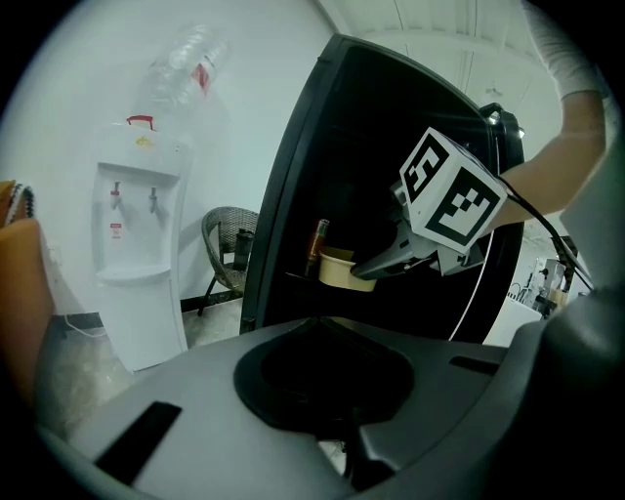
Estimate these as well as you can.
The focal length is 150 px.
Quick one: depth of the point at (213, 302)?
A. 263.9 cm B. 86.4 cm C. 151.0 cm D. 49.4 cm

B

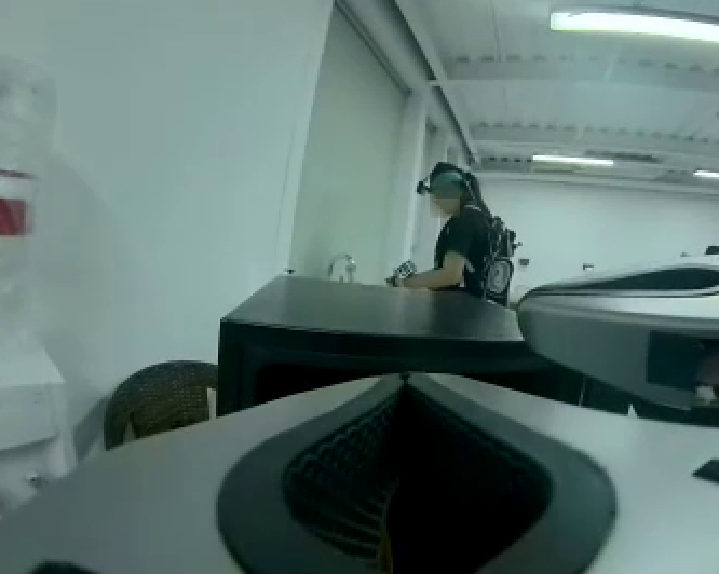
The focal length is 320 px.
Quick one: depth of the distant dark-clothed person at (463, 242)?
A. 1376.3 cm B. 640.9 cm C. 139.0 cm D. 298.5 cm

C

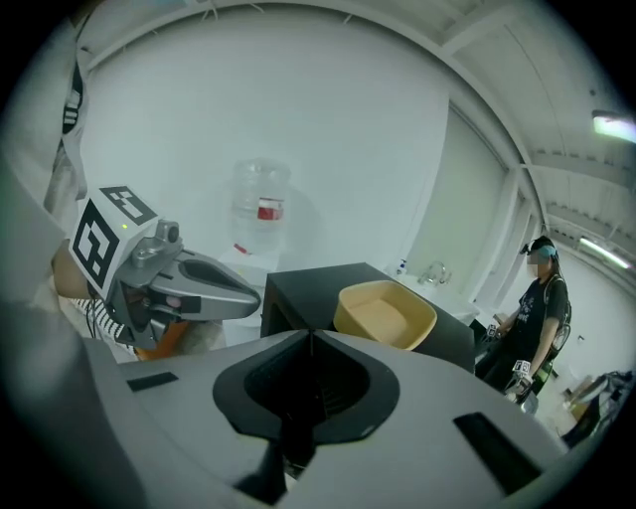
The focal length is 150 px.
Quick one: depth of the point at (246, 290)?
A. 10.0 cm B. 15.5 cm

B

